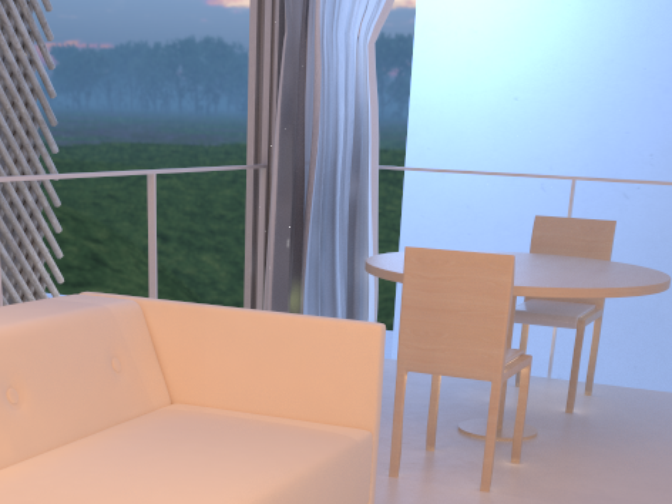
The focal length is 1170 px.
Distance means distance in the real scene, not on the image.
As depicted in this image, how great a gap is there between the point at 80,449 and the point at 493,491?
89 cm

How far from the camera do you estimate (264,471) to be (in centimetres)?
142

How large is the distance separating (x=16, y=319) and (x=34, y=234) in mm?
3984

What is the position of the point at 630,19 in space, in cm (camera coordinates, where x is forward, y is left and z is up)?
(903, -200, 147)

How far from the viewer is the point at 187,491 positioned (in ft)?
4.30

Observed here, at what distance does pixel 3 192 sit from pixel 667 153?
519 centimetres

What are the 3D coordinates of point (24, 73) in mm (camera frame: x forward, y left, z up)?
(5534, 1349, 724)

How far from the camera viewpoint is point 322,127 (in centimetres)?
321

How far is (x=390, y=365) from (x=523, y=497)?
119 centimetres

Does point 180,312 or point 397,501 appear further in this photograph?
point 397,501

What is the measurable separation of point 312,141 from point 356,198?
18cm

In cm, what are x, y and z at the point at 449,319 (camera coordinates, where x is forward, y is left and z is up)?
(211, -20, -12)

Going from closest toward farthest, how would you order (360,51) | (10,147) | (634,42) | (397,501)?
(397,501), (360,51), (10,147), (634,42)

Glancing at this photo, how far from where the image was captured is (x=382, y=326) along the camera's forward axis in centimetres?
167

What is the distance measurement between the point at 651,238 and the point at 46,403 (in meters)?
7.96

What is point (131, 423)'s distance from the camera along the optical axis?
1.63m

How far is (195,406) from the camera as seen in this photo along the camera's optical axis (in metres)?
1.77

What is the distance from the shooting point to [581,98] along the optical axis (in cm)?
918

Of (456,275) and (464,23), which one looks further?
(464,23)

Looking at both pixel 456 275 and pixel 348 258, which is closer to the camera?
pixel 456 275

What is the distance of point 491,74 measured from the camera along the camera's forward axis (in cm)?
941

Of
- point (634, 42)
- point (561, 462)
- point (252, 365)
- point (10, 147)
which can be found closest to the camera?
point (252, 365)

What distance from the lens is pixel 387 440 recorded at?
2.44 meters
